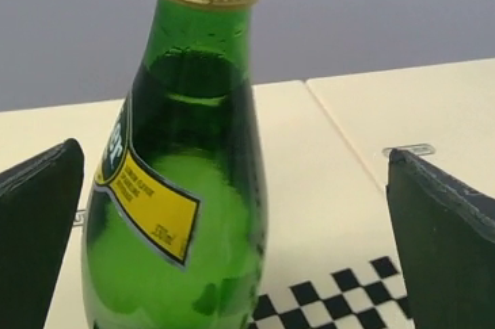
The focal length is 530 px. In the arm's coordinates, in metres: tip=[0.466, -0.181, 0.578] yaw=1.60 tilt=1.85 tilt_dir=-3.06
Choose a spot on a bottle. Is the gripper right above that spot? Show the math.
Bottle: pixel (172, 243)
Going straight down, the gripper lands at: (221, 218)
Error right in the picture ≈ -0.013 m
Error up in the picture ≈ -0.007 m
Picture right, in the arm's axes = (cos(yaw), sin(yaw)) = (cos(1.60), sin(1.60)) = (-0.029, 1.000)
Picture up, in the arm's axes = (-sin(yaw), cos(yaw)) = (-1.000, -0.029)
Move = error right × picture right + error up × picture up = -0.013 × (-0.029, 1.000) + (-0.007) × (-1.000, -0.029) = (0.007, -0.013) m
Goal = tip + move = (0.466, -0.181) + (0.007, -0.013) = (0.473, -0.194) m
Length of the move = √(0.007² + (-0.013)²) = 0.015 m
Lined up (within 0.02 m)? 0.015 < 0.02, so yes
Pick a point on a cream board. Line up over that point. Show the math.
Cream board: pixel (327, 207)
Going straight down, the gripper lands at: (221, 218)
Error right in the picture ≈ 0.070 m
Error up in the picture ≈ 0.109 m
Picture right, in the arm's axes = (cos(yaw), sin(yaw)) = (cos(1.60), sin(1.60)) = (-0.029, 1.000)
Picture up, in the arm's axes = (-sin(yaw), cos(yaw)) = (-1.000, -0.029)
Move = error right × picture right + error up × picture up = 0.070 × (-0.029, 1.000) + 0.109 × (-1.000, -0.029) = (-0.111, 0.067) m
Goal = tip + move = (0.466, -0.181) + (-0.111, 0.067) = (0.355, -0.114) m
Length of the move = √((-0.111)² + 0.067²) = 0.130 m
Lined up before moving (within 0.02 m)? 0.130 ≥ 0.02, so no
